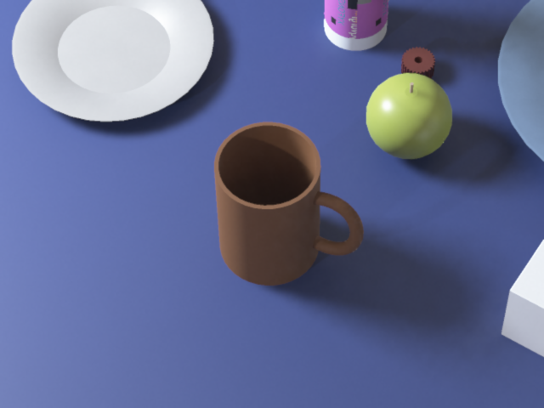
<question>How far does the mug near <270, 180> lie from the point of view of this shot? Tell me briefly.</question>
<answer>About 1.28 meters from the camera.</answer>
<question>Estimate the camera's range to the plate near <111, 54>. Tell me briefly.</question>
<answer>1.39 meters or so.</answer>
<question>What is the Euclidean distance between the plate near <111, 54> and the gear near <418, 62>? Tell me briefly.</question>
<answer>Straight line: 0.25 meters.</answer>
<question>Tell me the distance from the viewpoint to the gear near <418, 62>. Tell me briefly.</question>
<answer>1.38 meters or so.</answer>
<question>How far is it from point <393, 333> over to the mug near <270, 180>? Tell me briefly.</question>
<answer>Somewhere around 0.15 meters.</answer>
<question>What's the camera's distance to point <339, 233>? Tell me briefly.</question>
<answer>It's roughly 1.30 meters from the lens.</answer>
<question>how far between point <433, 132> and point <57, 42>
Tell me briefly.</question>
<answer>~0.32 meters</answer>
